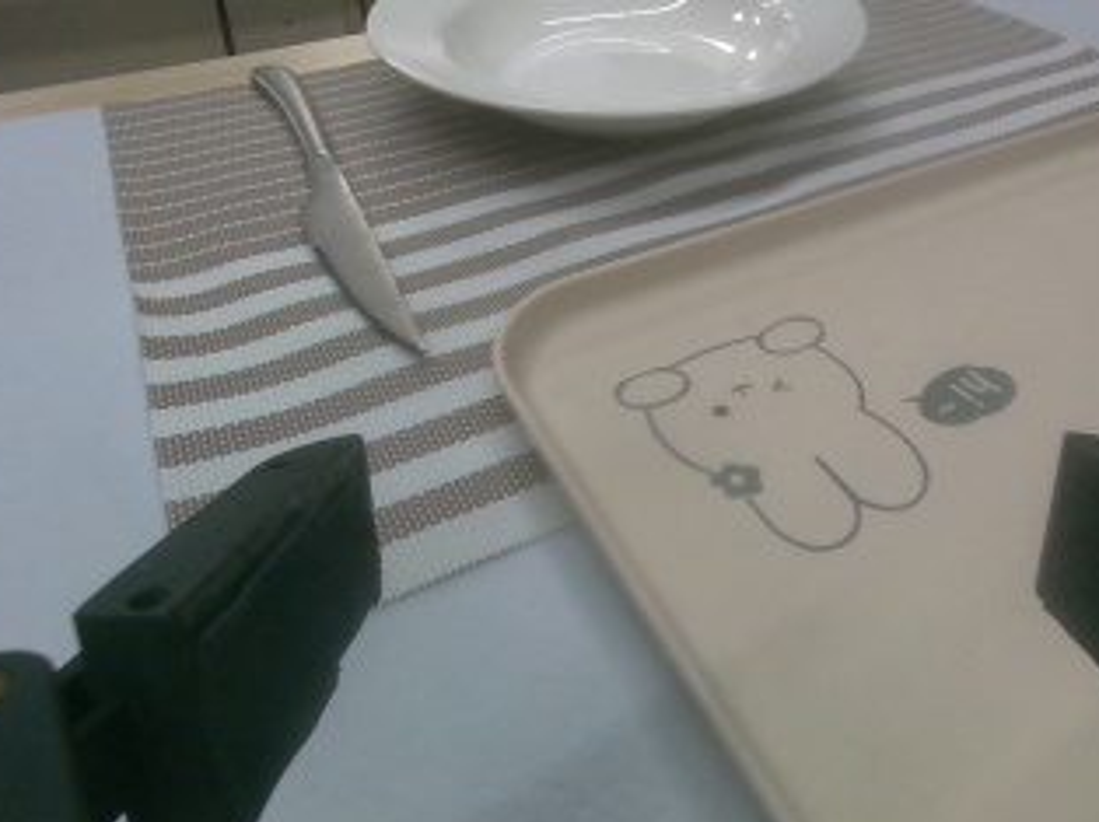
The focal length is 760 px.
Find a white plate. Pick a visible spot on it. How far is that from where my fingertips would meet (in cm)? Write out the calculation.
Where the fingertips would meet: at (698, 470), depth ≈ 11.4 cm
White plate: at (593, 64), depth ≈ 35.6 cm
Forward = object depth - fingertip depth = 35.6 - 11.4 = 24.2 cm
Right of the fingertips ≈ -2.9 cm
Down from the fingertips ≈ -17.5 cm
Distance = √(forward² + right² + down²) = √(24.2² + (-2.9)² + (-17.5)²) = 30.0 cm
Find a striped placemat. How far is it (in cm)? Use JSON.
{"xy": [505, 201], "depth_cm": 27.8}
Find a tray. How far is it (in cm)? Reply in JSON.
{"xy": [799, 390], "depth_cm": 21.0}
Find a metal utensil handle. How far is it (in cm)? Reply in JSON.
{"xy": [274, 78], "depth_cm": 34.4}
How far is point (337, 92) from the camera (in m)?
0.343
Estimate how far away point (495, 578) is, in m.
0.170
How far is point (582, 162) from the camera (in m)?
0.297
